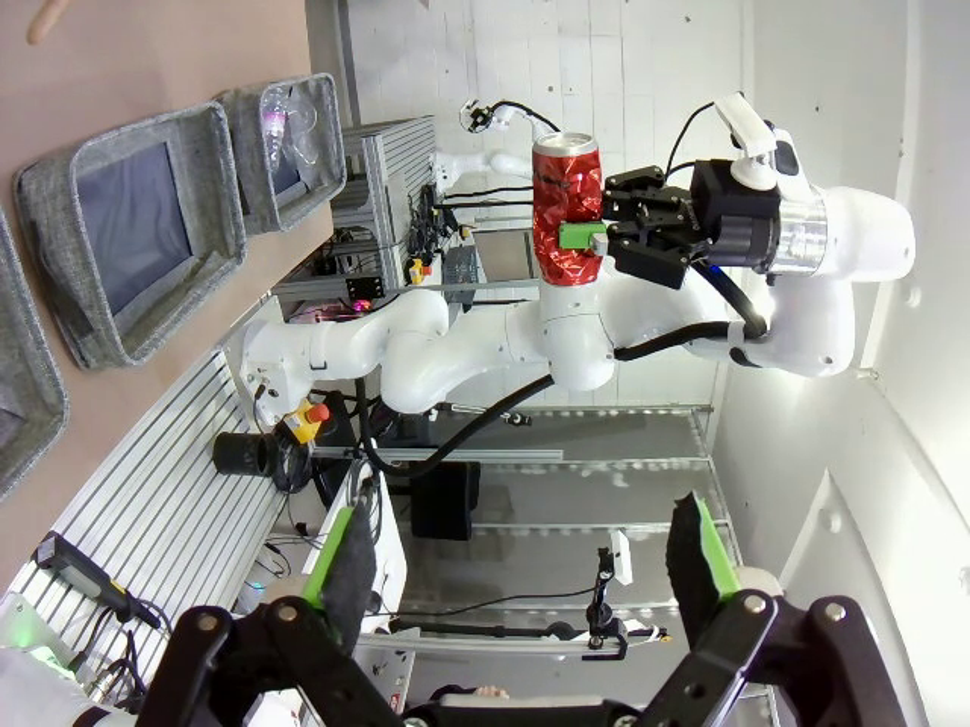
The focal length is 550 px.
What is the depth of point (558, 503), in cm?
362.3
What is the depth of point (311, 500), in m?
1.686
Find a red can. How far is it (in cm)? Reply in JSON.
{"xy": [567, 174], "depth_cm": 40.5}
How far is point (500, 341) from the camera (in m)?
0.896
